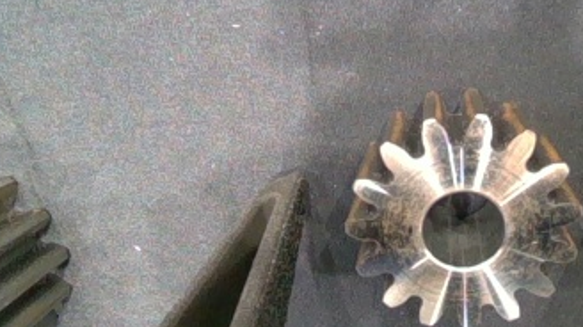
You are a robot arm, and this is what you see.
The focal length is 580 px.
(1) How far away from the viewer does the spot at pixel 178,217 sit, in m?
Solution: 0.139 m.
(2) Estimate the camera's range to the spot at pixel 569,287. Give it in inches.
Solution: 4.8 in.
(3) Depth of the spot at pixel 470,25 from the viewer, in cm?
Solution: The depth is 11.1 cm.
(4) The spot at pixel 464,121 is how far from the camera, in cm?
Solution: Looks like 10.0 cm.
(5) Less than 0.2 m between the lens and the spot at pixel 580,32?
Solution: yes
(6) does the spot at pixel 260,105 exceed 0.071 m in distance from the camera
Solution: yes
